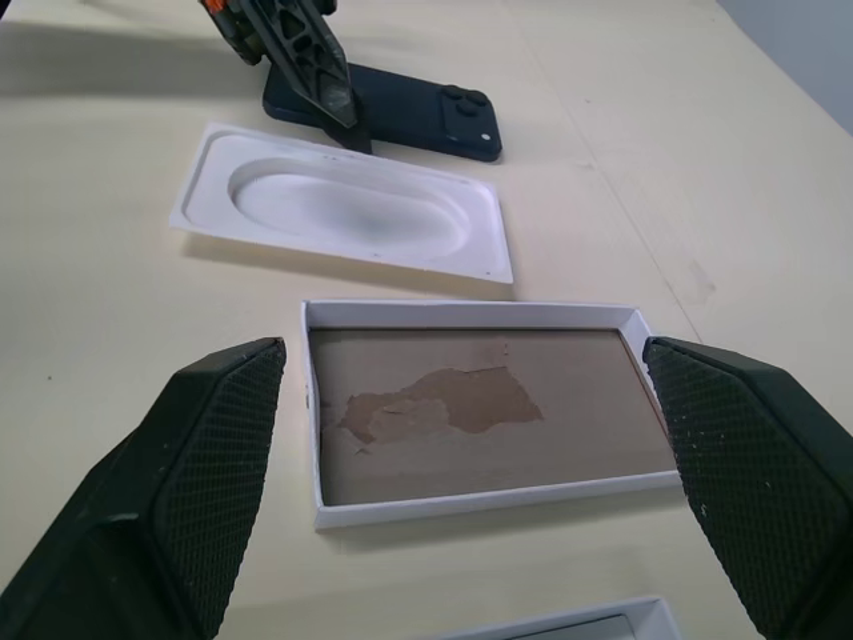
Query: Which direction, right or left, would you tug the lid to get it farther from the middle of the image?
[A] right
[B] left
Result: B
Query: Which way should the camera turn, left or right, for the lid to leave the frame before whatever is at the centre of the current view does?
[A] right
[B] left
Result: A
